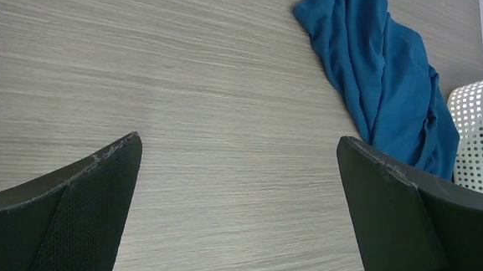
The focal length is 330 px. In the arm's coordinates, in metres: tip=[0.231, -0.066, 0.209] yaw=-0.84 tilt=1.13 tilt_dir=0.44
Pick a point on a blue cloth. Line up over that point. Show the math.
Blue cloth: at (374, 58)
Where the gripper would land: (133, 147)
Error right in the image ≈ 0.313 m
Error up in the image ≈ 0.128 m
Image right, in the arm's axes = (cos(yaw), sin(yaw)) = (cos(-0.84), sin(-0.84)) = (0.667, -0.745)
Image up, in the arm's axes = (-sin(yaw), cos(yaw)) = (0.745, 0.667)
Move = error right × image right + error up × image up = 0.313 × (0.667, -0.745) + 0.128 × (0.745, 0.667) = (0.304, -0.148) m
Target = tip + move = (0.231, -0.066) + (0.304, -0.148) = (0.535, -0.214) m
Distance to move = √(0.304² + (-0.148)²) = 0.338 m
Lined up to begin with (within 0.02 m)? 0.338 ≥ 0.02, so no
